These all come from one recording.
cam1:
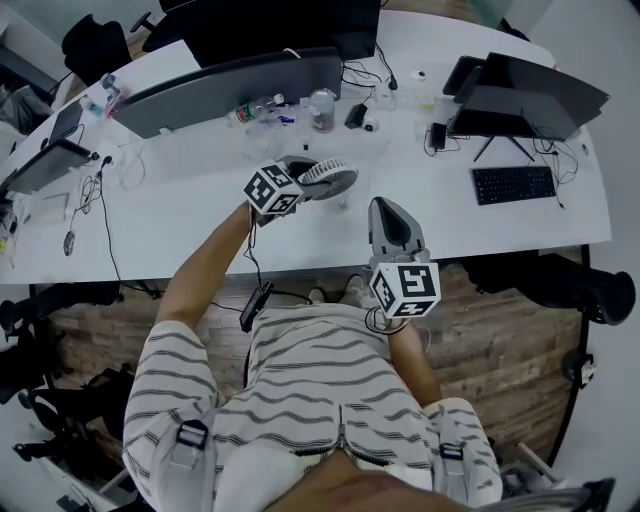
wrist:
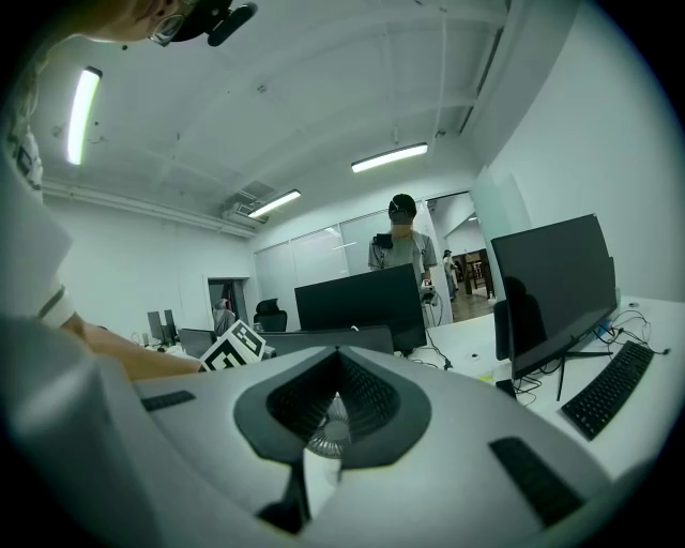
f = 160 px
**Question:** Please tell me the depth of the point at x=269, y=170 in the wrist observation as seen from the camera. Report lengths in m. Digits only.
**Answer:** 2.57

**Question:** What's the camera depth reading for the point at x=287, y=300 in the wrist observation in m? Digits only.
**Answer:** 3.43

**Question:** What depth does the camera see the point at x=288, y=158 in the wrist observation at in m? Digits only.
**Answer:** 2.40

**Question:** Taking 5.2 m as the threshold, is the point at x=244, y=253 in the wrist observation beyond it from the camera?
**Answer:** no

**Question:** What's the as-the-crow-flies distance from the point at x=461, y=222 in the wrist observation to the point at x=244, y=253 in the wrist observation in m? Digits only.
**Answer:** 4.92

